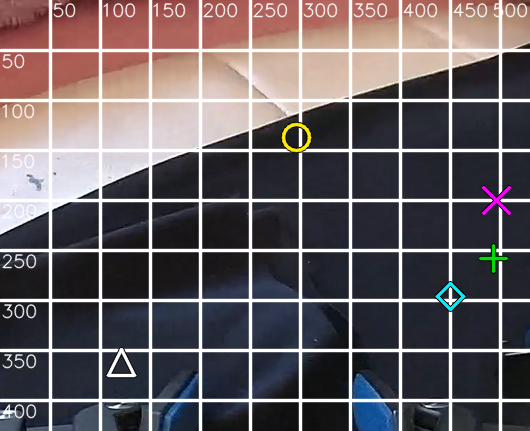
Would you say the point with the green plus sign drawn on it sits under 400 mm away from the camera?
Yes.

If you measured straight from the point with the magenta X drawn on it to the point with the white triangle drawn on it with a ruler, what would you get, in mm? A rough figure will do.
202 mm.

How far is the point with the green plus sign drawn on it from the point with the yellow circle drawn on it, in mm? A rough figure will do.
119 mm.

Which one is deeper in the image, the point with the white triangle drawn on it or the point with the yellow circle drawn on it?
The point with the yellow circle drawn on it.

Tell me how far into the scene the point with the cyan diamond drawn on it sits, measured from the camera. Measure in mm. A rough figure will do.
215 mm.

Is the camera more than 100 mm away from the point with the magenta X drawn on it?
Yes.

